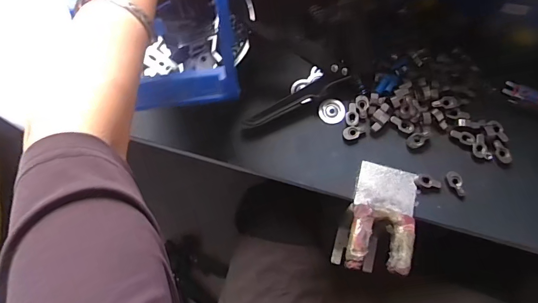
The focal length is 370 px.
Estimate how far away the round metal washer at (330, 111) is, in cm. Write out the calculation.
Edges: (317, 111), (345, 111)
Physical size ≈ 3.9 cm
Size in the image = 345 - 317 = 28 px
Distance = focal length × physical size / size in the image = 370 × 3.9 / 28 = 51.5 cm
